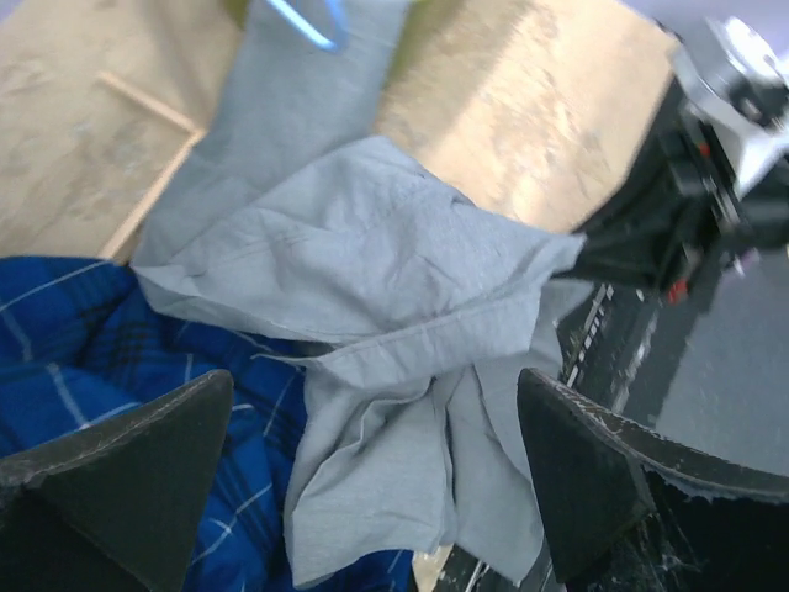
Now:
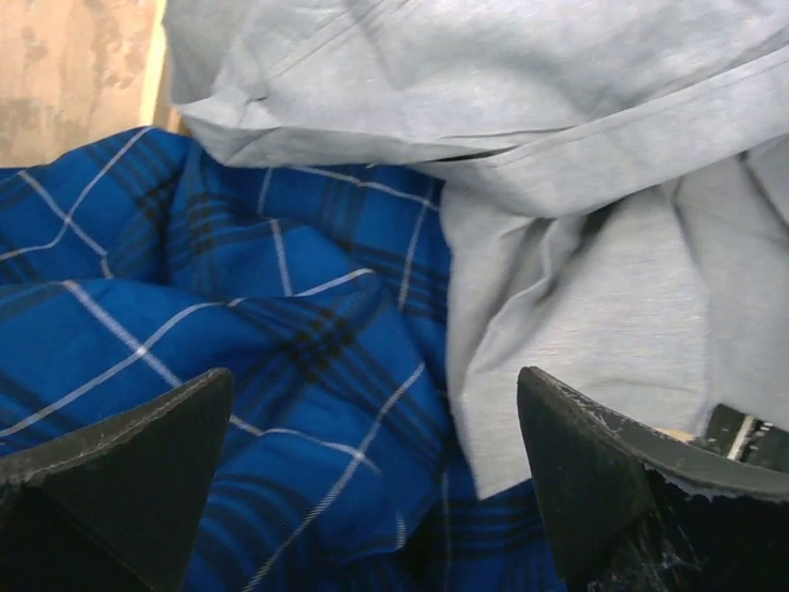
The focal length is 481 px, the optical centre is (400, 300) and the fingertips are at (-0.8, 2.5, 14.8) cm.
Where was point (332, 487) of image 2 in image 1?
[210, 545]
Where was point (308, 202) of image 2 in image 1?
[213, 349]
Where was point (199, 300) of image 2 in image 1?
[132, 399]
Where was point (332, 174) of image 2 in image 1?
[237, 333]
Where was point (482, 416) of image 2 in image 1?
[305, 527]
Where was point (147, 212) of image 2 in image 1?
[85, 322]
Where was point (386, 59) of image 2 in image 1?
[282, 275]
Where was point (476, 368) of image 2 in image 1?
[306, 493]
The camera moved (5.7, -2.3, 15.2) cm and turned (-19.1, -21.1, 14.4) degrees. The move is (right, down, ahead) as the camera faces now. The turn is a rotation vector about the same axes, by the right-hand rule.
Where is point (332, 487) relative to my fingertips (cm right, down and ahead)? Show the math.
Match in image 1: (210, 545)
Lens distortion: small
With the camera's turn undone = (210, 545) rotated by (19.1, 21.1, -14.4) degrees = (443, 372)
Shift in y = 372 − 487 = -115 px
Pixels from centre = 372 − 300 = 72 px
Depth = (focal length × move down − pixels from centre × move ahead) / shift = (481 × (-2.3) − 72 × 15.2) / (-115) = (-1106.3 − 1094.4) / (-115) = -2200.7 / (-115) = 19.1 cm
Right of the camera = (x − centre x) × depth / focal length = (332 − 400) × 19.1 / 481 = -2.7 cm
Down from the camera = (y − centre y) × depth / focal length = (487 − 300) × 19.1 / 481 = 7.4 cm
Offset = (right, down, depth) − fingertips = (-2.7, 7.4, 19.1) − (-0.8, 2.5, 14.8) = (-1.9, 4.9, 4.3) cm
Would closing now pinch that exact spot? no
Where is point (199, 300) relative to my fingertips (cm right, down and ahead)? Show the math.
Match in image 1: (132, 399)
Lens distortion: small
With the camera's turn undone = (132, 399) rotated by (19.1, 21.1, -14.4) degrees = (344, 269)
Shift in x = 344 − 199 = 145 px
Pixels from centre = 344 − 400 = -56 px
Depth = (focal length × move right − pixels from centre × move ahead) / shift = (481 × 5.7 − (-56) × 15.2) / 145 = (2741.7 − (-851.2)) / 145 = 3592.9 / 145 = 24.8 cm
Right of the camera = (x − centre x) × depth / focal length = (199 − 400) × 24.8 / 481 = -10.4 cm
Down from the camera = (y − centre y) × depth / focal length = (300 − 300) × 24.8 / 481 = 0.0 cm
Offset = (right, down, depth) − fingertips = (-10.4, 0.0, 24.8) − (-0.8, 2.5, 14.8) = (-9.6, -2.5, 10.0) cm
Would closing now pinch that exact spot? no
